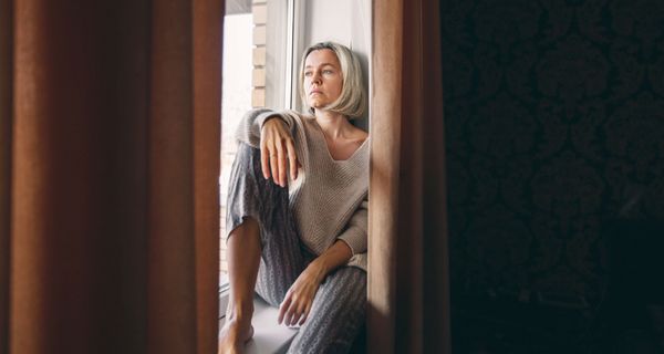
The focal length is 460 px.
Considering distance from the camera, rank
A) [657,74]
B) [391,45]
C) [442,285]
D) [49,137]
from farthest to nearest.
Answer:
[657,74] > [442,285] > [391,45] > [49,137]

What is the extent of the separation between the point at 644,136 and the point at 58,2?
1.93 metres

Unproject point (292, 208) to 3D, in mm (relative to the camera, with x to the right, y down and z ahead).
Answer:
(-112, 90, 1304)

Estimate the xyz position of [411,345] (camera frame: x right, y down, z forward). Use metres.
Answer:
(0.21, 0.45, 1.23)

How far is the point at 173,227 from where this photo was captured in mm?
463

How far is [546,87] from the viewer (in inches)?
71.1

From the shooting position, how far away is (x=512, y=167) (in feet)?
6.15

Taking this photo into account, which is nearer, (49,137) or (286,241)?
(49,137)

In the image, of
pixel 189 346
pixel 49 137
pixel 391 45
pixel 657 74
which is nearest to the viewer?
pixel 49 137

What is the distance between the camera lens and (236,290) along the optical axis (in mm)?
1123

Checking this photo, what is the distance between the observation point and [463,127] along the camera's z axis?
1.92m

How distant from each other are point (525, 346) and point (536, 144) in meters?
0.78

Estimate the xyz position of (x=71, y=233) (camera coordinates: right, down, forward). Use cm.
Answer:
(-24, 5, 41)

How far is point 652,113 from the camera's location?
67.0 inches

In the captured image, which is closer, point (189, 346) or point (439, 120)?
point (189, 346)

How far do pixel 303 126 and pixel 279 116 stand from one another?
157mm

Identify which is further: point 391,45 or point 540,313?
point 540,313

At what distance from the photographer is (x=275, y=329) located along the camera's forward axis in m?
1.24

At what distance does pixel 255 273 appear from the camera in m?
1.17

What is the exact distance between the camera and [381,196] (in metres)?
1.13

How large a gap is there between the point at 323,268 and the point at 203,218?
72 cm

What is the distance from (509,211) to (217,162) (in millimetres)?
1621

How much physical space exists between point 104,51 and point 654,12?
1.93 m
